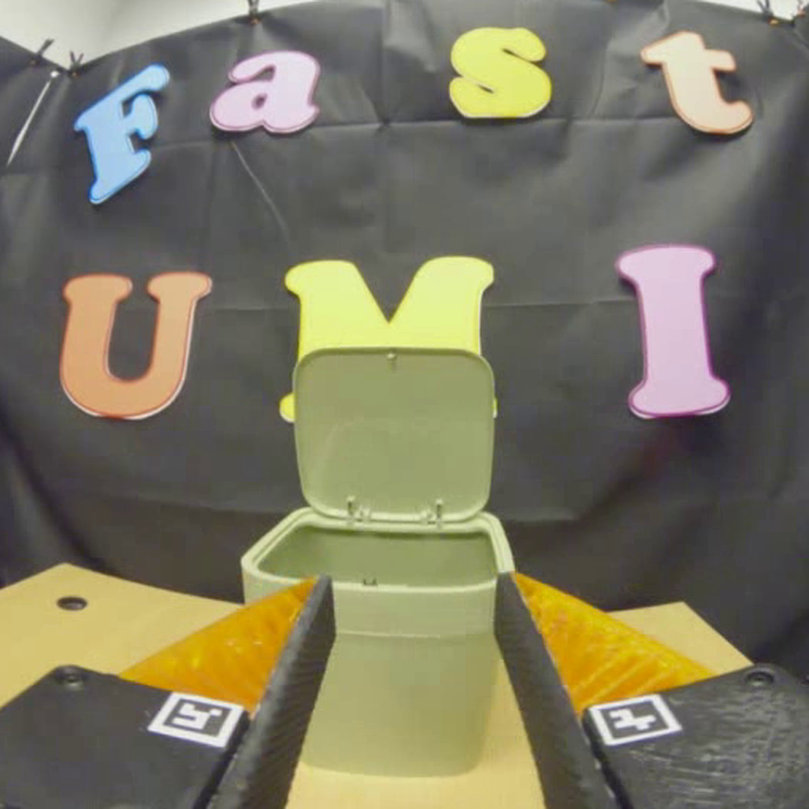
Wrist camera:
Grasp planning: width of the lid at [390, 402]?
Approximately 7.8 inches.
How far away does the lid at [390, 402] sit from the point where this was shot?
Approximately 19.4 inches.
